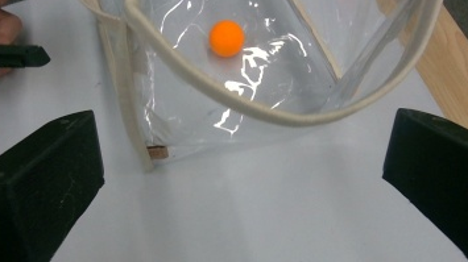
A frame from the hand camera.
Jaw opening for the ball, in meters?
=> 0.041 metres
